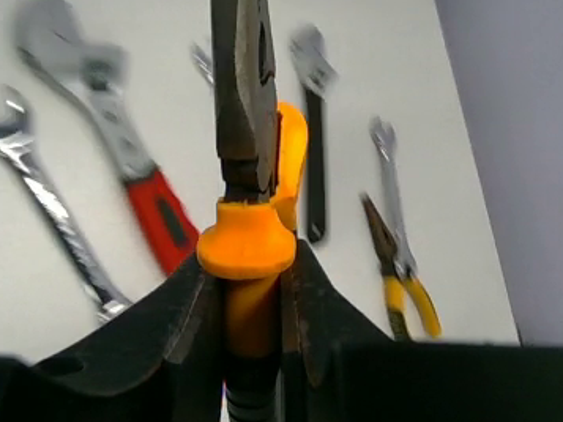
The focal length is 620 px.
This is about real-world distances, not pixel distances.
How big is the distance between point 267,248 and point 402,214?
0.512m

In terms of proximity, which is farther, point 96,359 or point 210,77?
point 210,77

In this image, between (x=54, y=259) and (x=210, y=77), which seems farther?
(x=210, y=77)

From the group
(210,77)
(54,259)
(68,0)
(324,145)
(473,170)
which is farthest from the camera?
(473,170)

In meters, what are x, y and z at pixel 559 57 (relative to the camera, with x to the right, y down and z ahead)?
(0.311, -0.172, 0.683)

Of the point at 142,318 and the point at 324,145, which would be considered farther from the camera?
the point at 324,145

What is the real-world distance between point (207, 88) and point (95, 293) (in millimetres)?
171

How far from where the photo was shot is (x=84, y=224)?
37.5 cm

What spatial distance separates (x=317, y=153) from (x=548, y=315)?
426mm

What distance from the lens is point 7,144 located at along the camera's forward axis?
345 mm

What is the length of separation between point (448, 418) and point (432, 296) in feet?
2.027

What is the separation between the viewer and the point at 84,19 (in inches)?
15.29

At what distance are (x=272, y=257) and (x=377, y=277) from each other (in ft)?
1.535

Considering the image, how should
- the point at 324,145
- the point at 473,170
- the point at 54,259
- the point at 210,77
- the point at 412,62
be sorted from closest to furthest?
the point at 54,259, the point at 210,77, the point at 324,145, the point at 412,62, the point at 473,170

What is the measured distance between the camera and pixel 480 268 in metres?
0.702

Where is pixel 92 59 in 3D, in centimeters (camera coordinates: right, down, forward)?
(-11.7, -9.5, 37.6)

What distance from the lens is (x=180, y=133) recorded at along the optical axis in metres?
0.433

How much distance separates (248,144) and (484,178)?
722 millimetres

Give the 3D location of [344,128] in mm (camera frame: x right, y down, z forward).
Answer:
(57, -76, 561)

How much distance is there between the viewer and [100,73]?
0.380 m

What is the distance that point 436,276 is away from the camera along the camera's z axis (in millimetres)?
637

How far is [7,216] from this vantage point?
1.124 feet

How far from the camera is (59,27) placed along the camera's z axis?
0.365 metres
